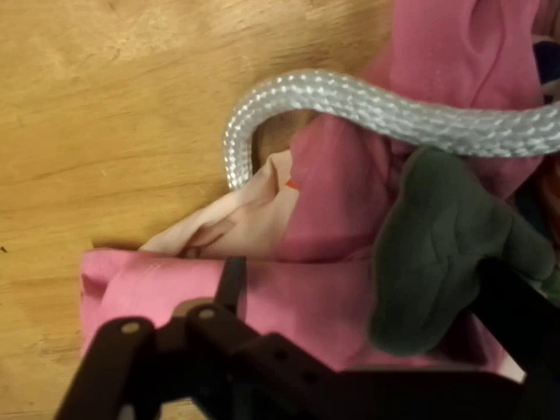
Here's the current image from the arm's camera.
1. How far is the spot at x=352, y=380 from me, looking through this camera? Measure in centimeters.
8.3
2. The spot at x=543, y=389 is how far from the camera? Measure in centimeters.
7.9
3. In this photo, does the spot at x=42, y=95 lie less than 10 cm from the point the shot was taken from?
no
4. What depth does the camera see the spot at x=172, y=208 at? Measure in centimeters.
24.2
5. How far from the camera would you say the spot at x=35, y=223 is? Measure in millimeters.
260
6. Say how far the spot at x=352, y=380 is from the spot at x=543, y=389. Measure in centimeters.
3.5
